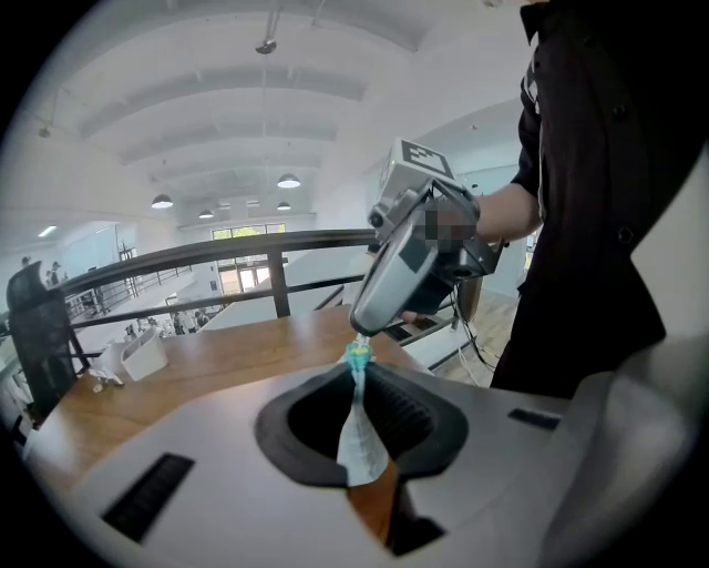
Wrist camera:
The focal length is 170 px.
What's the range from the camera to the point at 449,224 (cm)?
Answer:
approx. 12.0 cm
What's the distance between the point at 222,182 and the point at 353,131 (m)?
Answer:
approx. 3.939 m
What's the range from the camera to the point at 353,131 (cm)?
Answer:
approx. 269.8 cm
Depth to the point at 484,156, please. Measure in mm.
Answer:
approx. 2053 mm
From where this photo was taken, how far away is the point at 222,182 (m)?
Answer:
approx. 3.636 m
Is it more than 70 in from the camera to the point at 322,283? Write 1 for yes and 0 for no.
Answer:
0
